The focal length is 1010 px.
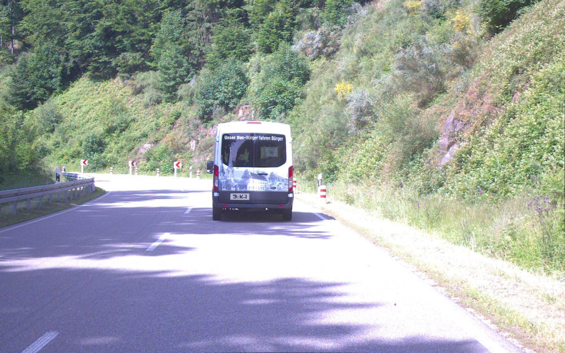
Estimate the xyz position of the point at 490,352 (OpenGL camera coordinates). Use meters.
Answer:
(1.69, -1.44, -8.11)

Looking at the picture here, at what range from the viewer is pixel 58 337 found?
8.61 m

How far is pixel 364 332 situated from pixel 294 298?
2211 mm

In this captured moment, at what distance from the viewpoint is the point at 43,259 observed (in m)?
15.4

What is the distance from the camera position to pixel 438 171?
2883cm

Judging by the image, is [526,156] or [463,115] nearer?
[526,156]

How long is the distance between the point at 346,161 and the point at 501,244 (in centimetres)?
3708

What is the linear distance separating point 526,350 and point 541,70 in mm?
21045

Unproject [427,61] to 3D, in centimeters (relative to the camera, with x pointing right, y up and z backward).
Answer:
(564, 424, -3863)

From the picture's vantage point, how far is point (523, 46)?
112 feet

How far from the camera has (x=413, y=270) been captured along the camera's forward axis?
13965mm

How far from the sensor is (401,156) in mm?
38584

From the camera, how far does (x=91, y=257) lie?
1566 centimetres

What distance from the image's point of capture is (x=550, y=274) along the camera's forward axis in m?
14.8

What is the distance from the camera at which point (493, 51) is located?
39628 mm

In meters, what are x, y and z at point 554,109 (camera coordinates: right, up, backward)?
(6.38, 1.48, -23.50)

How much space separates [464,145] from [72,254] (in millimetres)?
17057

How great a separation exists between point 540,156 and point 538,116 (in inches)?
117

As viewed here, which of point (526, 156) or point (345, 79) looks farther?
point (345, 79)

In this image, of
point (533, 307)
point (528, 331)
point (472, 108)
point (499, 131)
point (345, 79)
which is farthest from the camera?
point (345, 79)

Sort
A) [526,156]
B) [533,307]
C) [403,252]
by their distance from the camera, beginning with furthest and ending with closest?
[526,156], [403,252], [533,307]

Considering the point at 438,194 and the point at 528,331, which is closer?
the point at 528,331

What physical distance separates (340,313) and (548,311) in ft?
6.98
